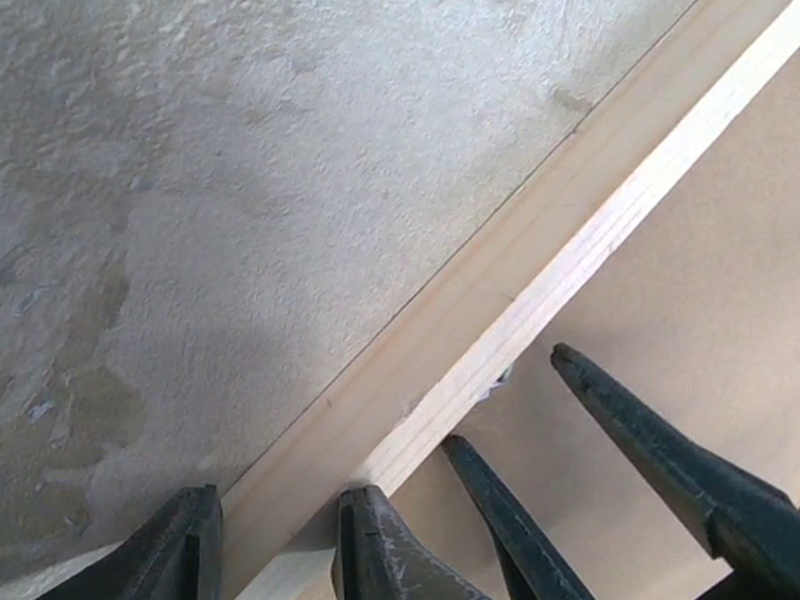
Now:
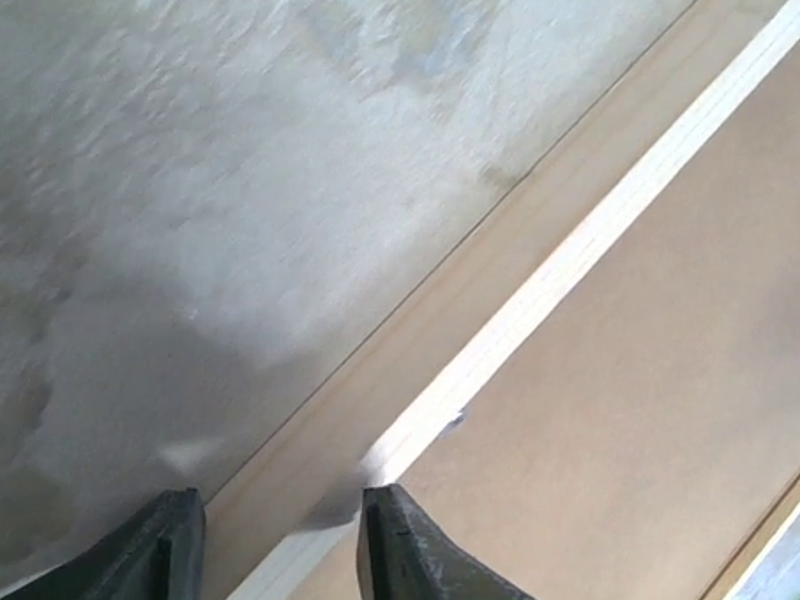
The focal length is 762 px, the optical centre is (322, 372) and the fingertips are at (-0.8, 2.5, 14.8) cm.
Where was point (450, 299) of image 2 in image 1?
[507, 244]
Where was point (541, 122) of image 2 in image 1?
[609, 44]
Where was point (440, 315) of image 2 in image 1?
[495, 263]
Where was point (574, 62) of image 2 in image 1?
out of view
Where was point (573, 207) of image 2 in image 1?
[624, 158]
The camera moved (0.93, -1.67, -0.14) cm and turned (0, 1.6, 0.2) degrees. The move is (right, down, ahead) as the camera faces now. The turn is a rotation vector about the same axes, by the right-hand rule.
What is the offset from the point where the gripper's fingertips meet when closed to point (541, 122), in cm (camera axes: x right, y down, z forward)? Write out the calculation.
In image 1: (609, 44)
Lens distortion: small
With the camera's turn undone = (609, 44) rotated by (0, -1.6, -0.2) degrees = (584, 46)
Disparity in y = 46 − 122 = -76 px
Pixels from centre = 46 − 372 = -326 px
Depth = (focal length × move down − pixels from centre × move ahead) / disparity = (762 × (-1.67) − (-326) × (-0.14)) / (-76) = (-1272.54 − 45.64) / (-76) = -1318.18 / (-76) = 17.3 cm
Right of the camera = (x − centre x) × depth / focal length = (541 − 322) × 17.3 / 762 = 5.0 cm
Down from the camera = (y − centre y) × depth / focal length = (122 − 372) × 17.3 / 762 = -5.7 cm
From the fingertips = (right, down, depth) − fingertips = (5.0, -5.7, 17.3) − (-0.8, 2.5, 14.8) = (5.8, -8.2, 2.5) cm
Between the fingers? no
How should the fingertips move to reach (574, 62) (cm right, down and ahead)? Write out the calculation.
In image 1: out of view, so can't triangulate
Estimated depth ≈ 16.5 cm
Right of the camera = (x − centre x) × depth / focal length = (574 − 322) × 16.5 / 762 = 5.5 cm
Down from the camera = (y − centre y) × depth / focal length = (62 − 372) × 16.5 / 762 = -6.7 cm
From the fingertips = (right, down, depth) − fingertips = (5.5, -6.7, 16.5) − (-0.8, 2.5, 14.8) = (6.3, -9.2, 1.7) cm
Between the fingers? no
